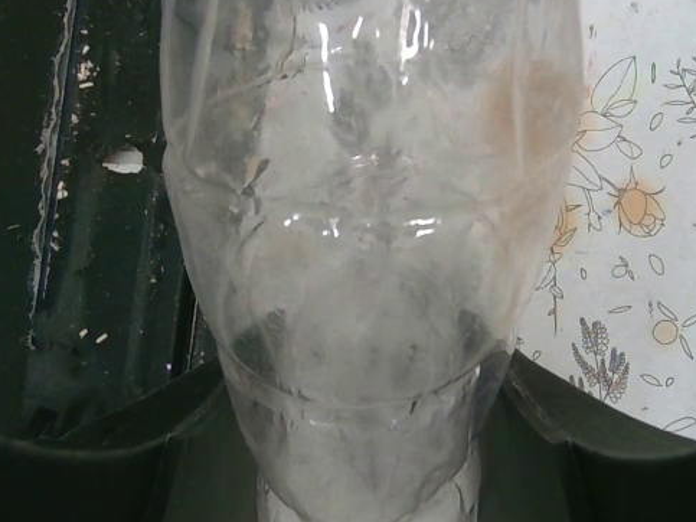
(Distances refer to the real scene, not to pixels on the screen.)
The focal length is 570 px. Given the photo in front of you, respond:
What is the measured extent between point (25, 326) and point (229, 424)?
19.5 centimetres

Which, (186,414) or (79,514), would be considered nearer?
(79,514)

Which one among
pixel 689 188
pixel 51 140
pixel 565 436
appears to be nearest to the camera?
pixel 565 436

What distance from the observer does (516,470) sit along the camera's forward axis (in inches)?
3.25

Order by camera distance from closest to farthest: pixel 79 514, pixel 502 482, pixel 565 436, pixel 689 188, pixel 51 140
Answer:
pixel 79 514 → pixel 565 436 → pixel 502 482 → pixel 689 188 → pixel 51 140

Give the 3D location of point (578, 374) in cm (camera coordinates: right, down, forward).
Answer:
(8.7, 4.3, 21.0)

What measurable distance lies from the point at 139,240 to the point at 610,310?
0.629 feet

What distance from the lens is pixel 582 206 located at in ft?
0.693

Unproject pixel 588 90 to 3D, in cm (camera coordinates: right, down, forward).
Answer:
(9.3, -6.6, 21.2)

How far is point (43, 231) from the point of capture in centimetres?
24.4

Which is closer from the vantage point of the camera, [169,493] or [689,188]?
[169,493]

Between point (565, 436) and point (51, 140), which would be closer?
point (565, 436)

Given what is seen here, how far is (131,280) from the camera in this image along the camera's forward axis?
0.242 m

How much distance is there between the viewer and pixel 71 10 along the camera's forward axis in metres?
0.244

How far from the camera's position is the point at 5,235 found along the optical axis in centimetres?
24.6

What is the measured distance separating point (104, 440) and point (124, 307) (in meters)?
0.182

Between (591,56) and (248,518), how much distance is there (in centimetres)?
20.0

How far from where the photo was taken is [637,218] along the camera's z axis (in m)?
0.208

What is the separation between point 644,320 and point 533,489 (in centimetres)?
16.0

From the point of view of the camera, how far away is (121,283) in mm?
242

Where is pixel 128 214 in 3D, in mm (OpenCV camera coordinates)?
(-92, -20, 243)

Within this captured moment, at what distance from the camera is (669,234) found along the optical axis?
0.677 feet

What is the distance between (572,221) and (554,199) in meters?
0.011
